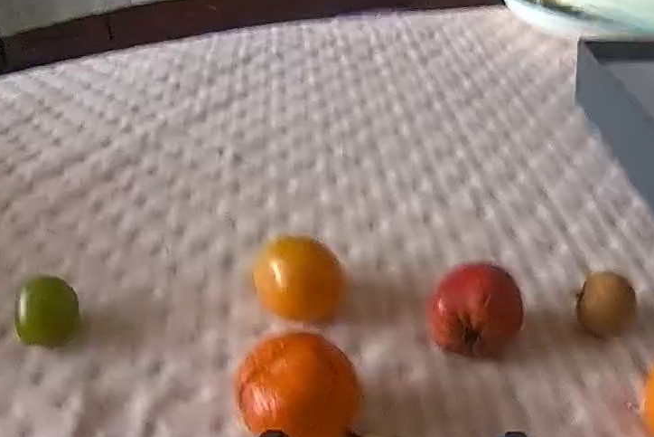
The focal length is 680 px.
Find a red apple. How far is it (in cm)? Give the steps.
Position in the image: (477, 309)
Opposite edges: (427, 310), (524, 310)
Span in the image = 524 - 427 = 97 px
Actual span ≈ 3.4 cm
Depth = focal length * actual span / span in the image = 680 * 3.4 / 97 = 23.8 cm
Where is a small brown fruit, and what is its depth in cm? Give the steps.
Position in the image: (605, 304)
Opposite edges: (606, 270), (606, 338)
Span in the image = 338 - 270 = 68 px
Actual span ≈ 2.5 cm
Depth = focal length * actual span / span in the image = 680 * 2.5 / 68 = 25.0 cm
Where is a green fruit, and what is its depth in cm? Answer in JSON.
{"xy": [45, 309], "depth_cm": 24.4}
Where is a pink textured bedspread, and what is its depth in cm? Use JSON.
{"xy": [125, 156], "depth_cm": 37.3}
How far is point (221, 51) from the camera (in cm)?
49.3
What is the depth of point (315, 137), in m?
0.382
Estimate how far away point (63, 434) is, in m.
0.218
